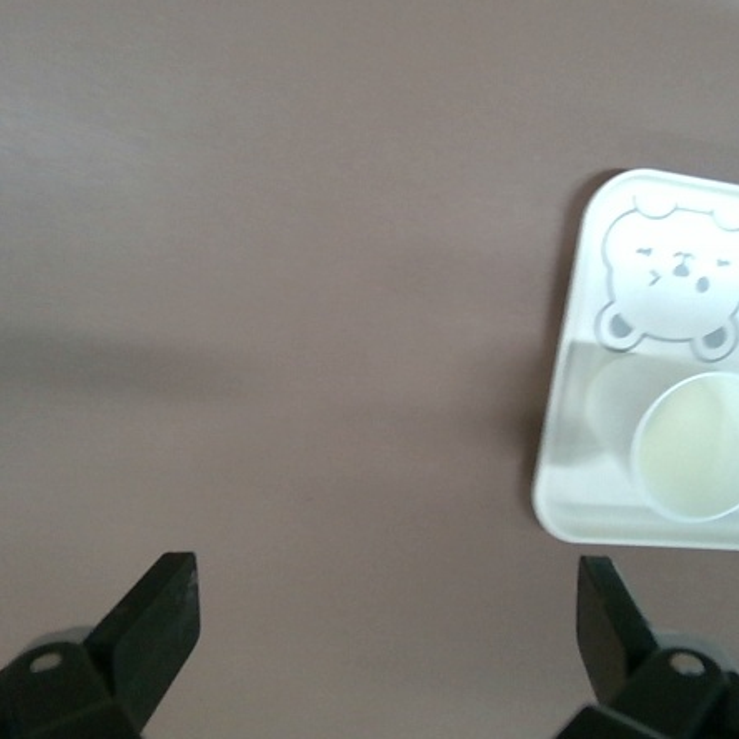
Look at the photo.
Would pushing the cup seen at [719, 460] toward the gripper mean moving it rightward in the camera's view?
No.
Panning which way, left or right, would be sensible if you want the cup seen at [719, 460] centred in the shot?
Right.
